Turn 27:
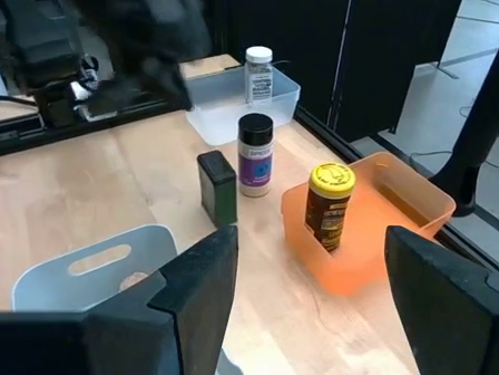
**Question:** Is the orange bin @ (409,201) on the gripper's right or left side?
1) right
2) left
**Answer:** 1) right

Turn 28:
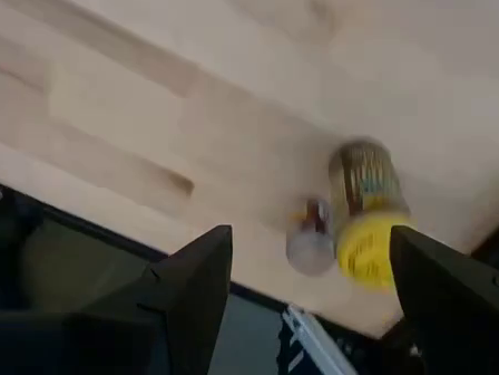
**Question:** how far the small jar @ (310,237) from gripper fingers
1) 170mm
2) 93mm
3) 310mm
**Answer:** 1) 170mm

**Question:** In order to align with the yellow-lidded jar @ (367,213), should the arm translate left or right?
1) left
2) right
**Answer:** 2) right

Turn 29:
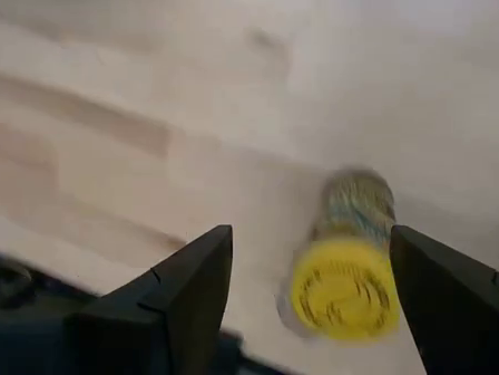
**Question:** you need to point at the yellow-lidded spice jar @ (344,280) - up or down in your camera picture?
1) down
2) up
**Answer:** 1) down

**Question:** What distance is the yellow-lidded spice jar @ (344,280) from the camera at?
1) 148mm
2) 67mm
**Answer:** 1) 148mm

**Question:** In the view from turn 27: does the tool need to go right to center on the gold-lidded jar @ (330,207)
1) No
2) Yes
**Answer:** 2) Yes

